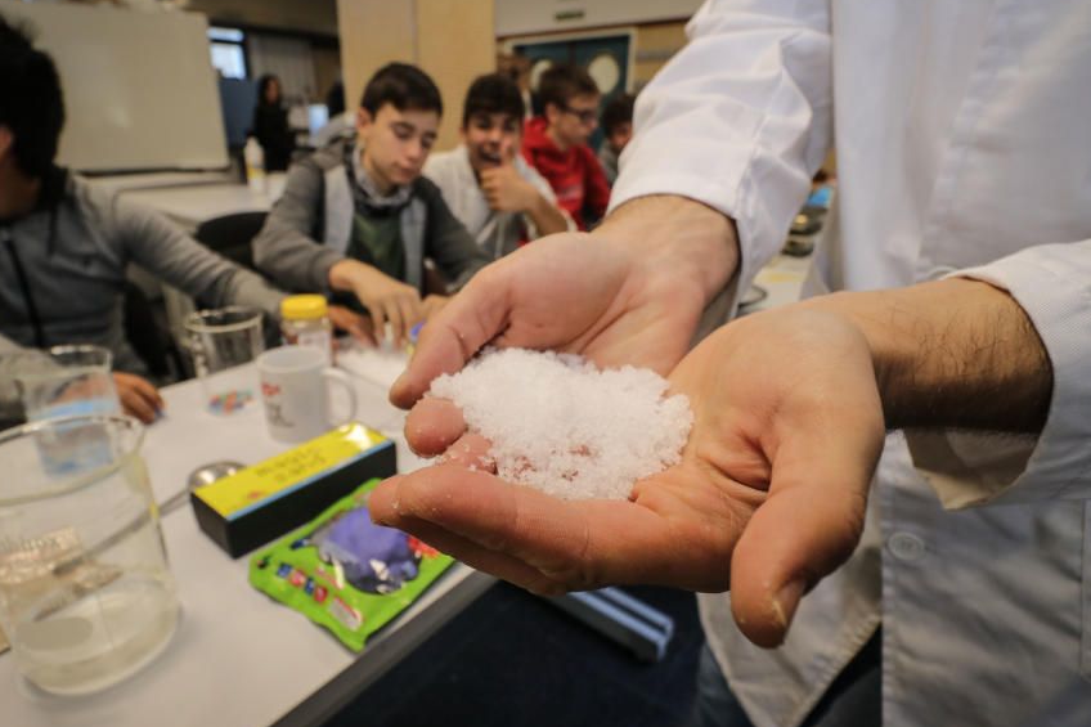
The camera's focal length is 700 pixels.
How long would a straight line from the glass beaker @ 68,550 to the white mug @ 300,393 be in cm?

21.1 cm

From the camera, how far is the glass beaker @ 68,550 in cm?

42.0 cm

What's the depth to the white mug in cm?

59.0 cm

Could you tell me how far apart the point at 912,580 and the point at 1009,654 really are in cm?

6.3 cm

The point at 484,418 is how far from the point at 129,671 in cm?

24.5 cm

Which is the more distant of the point at 484,418 and the point at 912,580?

the point at 912,580

